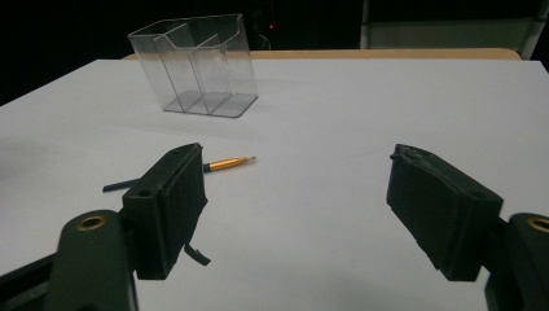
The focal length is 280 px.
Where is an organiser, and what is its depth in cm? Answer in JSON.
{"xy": [190, 49], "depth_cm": 29.4}
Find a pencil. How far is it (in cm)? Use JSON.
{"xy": [218, 165], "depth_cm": 26.1}
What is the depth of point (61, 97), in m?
0.489
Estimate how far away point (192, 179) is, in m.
0.092
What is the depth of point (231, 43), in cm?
29.5
